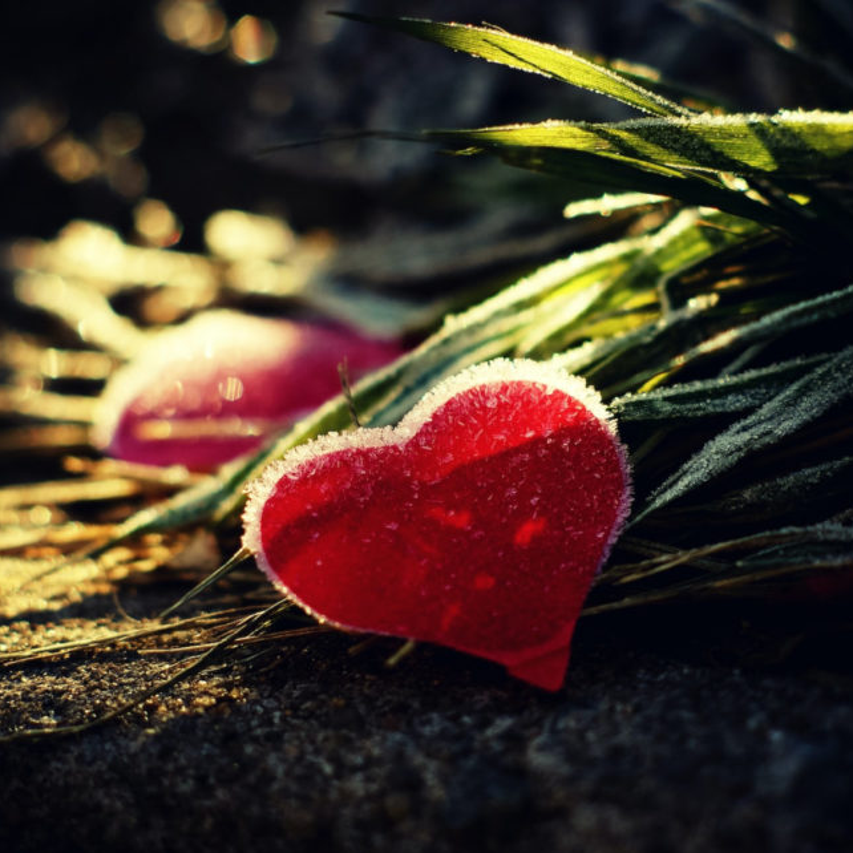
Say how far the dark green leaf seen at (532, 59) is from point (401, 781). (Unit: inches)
about 2.4 inches
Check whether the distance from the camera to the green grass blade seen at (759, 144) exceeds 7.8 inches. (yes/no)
no
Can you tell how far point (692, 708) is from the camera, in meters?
about 0.079 meters
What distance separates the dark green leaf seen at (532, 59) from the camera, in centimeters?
about 9.4 centimeters
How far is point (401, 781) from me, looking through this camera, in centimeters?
about 7.7 centimeters
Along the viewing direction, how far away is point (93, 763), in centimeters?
about 8.3 centimeters
